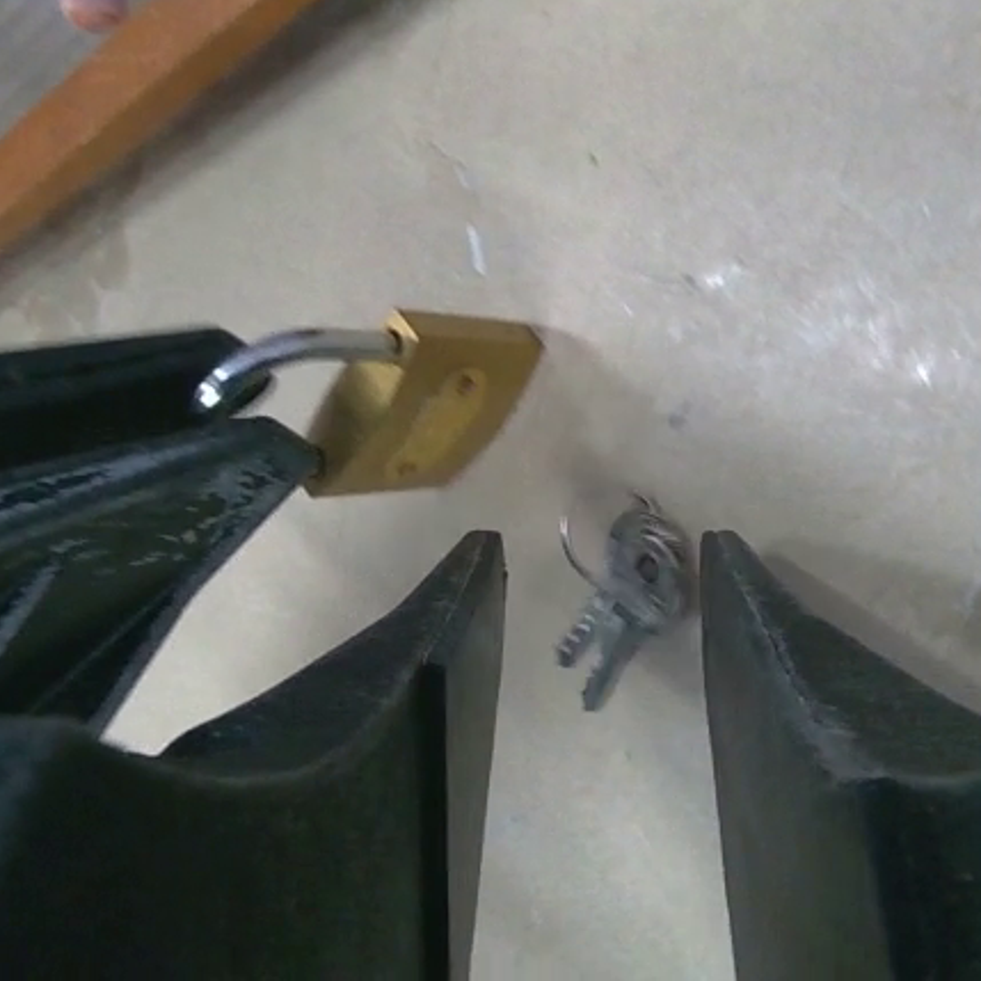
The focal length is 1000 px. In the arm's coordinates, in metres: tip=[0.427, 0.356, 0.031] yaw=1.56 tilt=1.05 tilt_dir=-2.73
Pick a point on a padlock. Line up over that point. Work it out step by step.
Padlock: pixel (426, 401)
Going straight down, the gripper lands at: (657, 543)
Error right in the picture ≈ -0.030 m
Error up in the picture ≈ 0.024 m
Picture right, in the arm's axes = (cos(yaw), sin(yaw)) = (cos(1.56), sin(1.56)) = (0.011, 1.000)
Picture up, in the arm's axes = (-sin(yaw), cos(yaw)) = (-1.000, 0.011)
Move = error right · picture right + error up · picture up = -0.030 · (0.011, 1.000) + 0.024 · (-1.000, 0.011) = (-0.024, -0.030) m
Goal = tip + move = (0.427, 0.356) + (-0.024, -0.030) = (0.403, 0.326) m
Length of the move = √((-0.024)² + (-0.030)²) = 0.038 m
Already lined up (within 0.02 m)? 0.038 ≥ 0.02, so no
